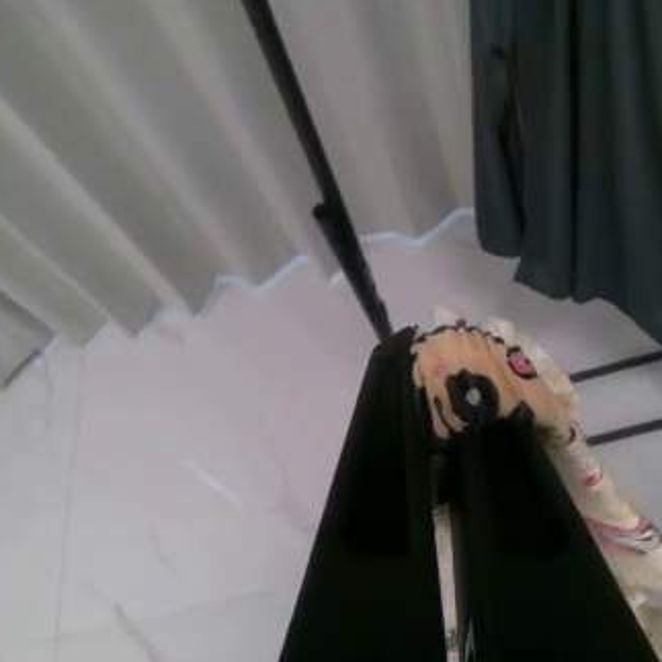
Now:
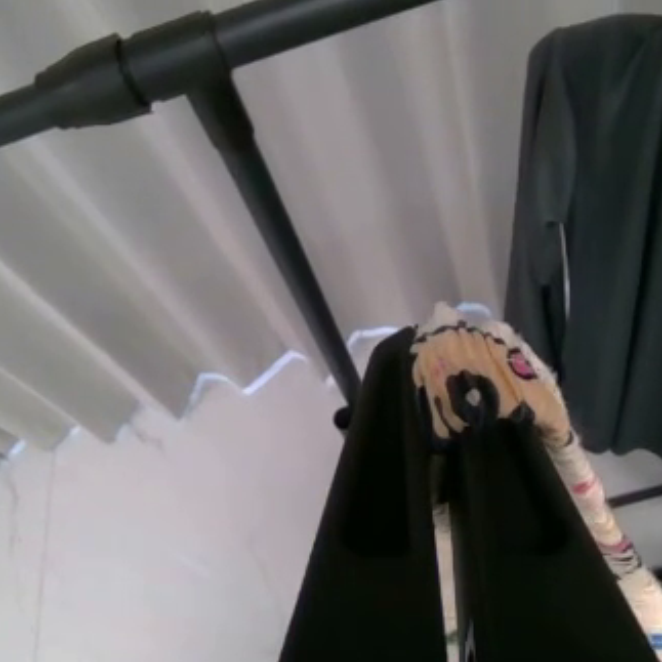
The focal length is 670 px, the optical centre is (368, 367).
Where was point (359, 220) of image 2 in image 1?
[361, 120]
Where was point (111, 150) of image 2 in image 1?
[140, 41]
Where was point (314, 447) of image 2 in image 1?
[320, 340]
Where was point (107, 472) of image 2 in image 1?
[133, 364]
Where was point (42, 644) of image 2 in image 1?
[73, 508]
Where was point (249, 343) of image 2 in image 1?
[261, 243]
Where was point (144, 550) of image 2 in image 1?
[165, 429]
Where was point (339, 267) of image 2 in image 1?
[344, 169]
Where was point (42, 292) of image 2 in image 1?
[78, 179]
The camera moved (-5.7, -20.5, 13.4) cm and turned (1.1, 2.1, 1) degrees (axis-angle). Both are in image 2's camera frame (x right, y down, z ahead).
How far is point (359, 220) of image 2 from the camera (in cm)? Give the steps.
Same point in image 1: (361, 120)
Lens distortion: small
Corrected for the turn = (361, 120) rotated by (-1.1, -2.1, -1) degrees = (332, 135)
Disparity in y = 135 - 220 = -85 px
Pixels from centre = 135 - 367 = -232 px
Depth = (focal length × move down - pixels from centre × move ahead) / disparity = (670 × (-20.5) - (-232) × 13.4) / (-85) = (-13735 - (-3108.8)) / (-85) = -10626.2 / (-85) = 125.0 cm
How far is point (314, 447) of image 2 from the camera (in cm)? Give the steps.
Same point in image 1: (320, 340)
Lens distortion: small
Corrected for the turn = (320, 340) rotated by (-1.1, -2.1, -1) degrees = (295, 354)
Disparity in y = 354 - 447 = -93 px
Pixels from centre = 354 - 367 = -13 px
Depth = (focal length × move down - pixels from centre × move ahead) / disparity = (670 × (-20.5) - (-13) × 13.4) / (-93) = (-13735 - (-174.2)) / (-93) = -13560.8 / (-93) = 145.8 cm
